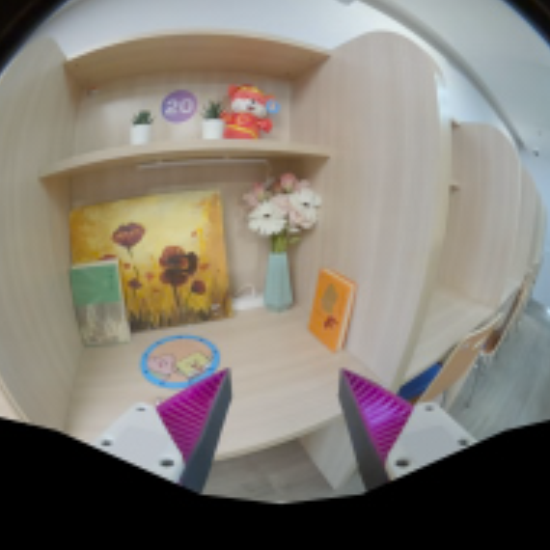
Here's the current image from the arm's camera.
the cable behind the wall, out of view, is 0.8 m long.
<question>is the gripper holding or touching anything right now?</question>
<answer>no, its jaws are open and it isn't holding or touching anything.</answer>
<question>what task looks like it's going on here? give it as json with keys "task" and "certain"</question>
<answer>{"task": "the open gripper is facing a desk with decorations, maybe about to pick up or arrange something, but the exact task isn't clear", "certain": false}</answer>
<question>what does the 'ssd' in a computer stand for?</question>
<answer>solid-state drive</answer>
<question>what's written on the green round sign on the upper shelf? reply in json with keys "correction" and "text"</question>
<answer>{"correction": "the round sign is purple, not green", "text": "20"}</answer>
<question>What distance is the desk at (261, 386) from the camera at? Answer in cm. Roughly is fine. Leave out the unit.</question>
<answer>53</answer>
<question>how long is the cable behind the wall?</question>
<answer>0.8 m</answer>
